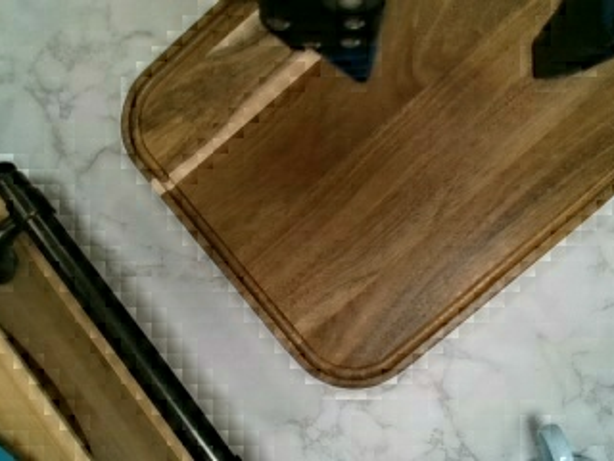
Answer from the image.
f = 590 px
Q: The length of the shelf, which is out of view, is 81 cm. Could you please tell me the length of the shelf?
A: 81 cm
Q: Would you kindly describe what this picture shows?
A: A brown wooden board with rounded corners lies on a white marble-patterned surface, with a light wooden item with a black bar at the lower left and dark gripper parts at the top.
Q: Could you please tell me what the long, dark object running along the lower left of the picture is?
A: A black bar handle
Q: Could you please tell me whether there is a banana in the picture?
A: No, there is no banana in the picture.
Q: I'd like to know which is nearer the camera: pixel 476,273 or the light bamboo drawer at 16,354.
A: light bamboo drawer at 16,354
